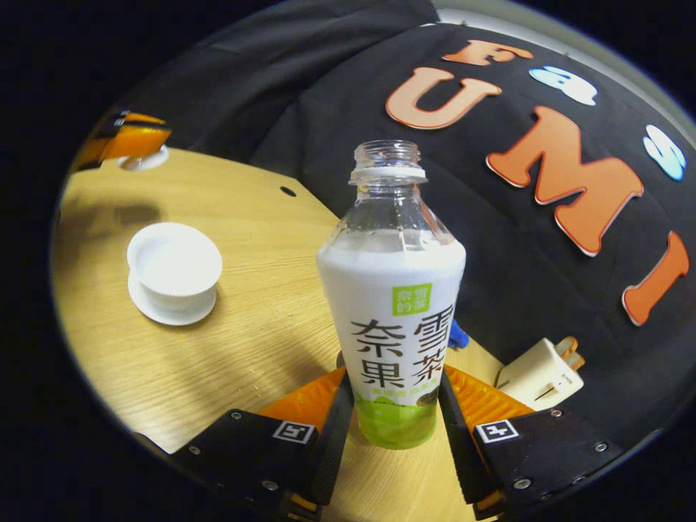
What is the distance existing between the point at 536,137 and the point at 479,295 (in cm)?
45.9

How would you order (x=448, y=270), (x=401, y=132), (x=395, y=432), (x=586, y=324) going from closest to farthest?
(x=448, y=270) → (x=395, y=432) → (x=586, y=324) → (x=401, y=132)

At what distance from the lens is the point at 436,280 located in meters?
0.072

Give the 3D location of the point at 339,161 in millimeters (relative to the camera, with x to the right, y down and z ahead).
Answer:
(-35, -320, 609)

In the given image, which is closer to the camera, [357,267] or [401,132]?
[357,267]

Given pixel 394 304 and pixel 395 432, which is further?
pixel 395 432

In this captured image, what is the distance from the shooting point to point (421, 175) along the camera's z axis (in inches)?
3.21

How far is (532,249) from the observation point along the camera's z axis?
1.227 ft

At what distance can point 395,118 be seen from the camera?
512mm

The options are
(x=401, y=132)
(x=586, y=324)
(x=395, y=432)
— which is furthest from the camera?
(x=401, y=132)

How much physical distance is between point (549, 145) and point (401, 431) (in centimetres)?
62.8

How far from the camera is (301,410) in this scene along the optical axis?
0.284 ft

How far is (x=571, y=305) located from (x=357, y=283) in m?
0.543

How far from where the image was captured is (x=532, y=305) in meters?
0.381

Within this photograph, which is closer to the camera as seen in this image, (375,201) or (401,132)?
(375,201)

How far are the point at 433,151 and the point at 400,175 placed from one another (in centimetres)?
50.6

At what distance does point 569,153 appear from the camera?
0.284m

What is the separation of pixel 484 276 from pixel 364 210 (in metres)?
0.467

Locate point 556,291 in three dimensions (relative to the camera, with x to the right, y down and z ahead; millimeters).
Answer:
(440, 74, 345)

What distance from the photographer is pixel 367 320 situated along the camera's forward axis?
0.262 feet

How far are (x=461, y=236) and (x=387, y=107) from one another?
1.521 ft

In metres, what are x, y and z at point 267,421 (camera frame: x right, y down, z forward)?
(-0.037, 0.072, 0.069)

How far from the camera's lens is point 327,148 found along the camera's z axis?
0.629m
